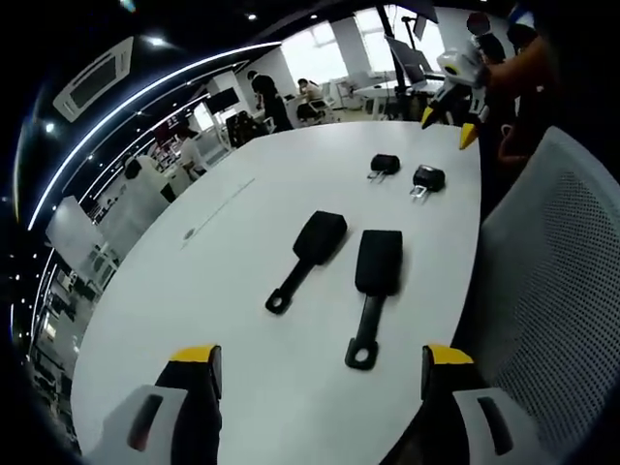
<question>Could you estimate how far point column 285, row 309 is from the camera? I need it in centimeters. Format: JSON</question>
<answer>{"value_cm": 24.6}</answer>
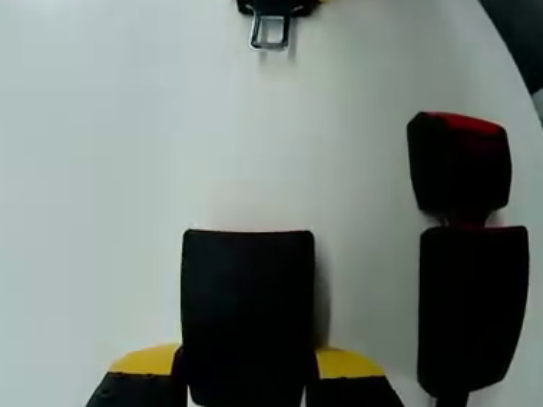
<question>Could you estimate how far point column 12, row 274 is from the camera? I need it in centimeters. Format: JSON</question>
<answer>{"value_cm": 14.5}</answer>
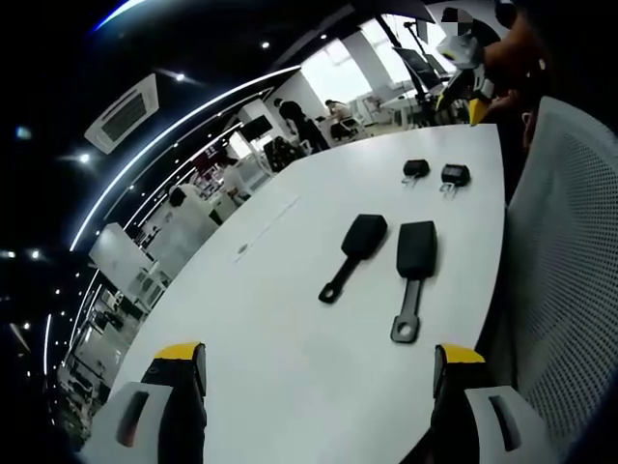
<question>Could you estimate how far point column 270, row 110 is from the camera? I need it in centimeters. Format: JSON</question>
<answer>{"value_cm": 525.1}</answer>
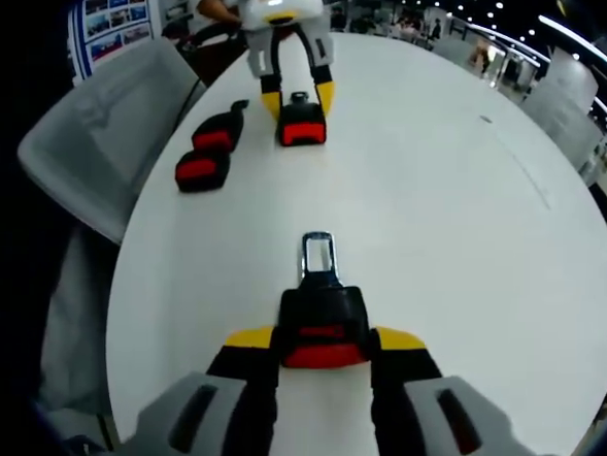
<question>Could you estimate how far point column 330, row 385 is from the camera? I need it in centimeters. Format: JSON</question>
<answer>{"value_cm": 10.8}</answer>
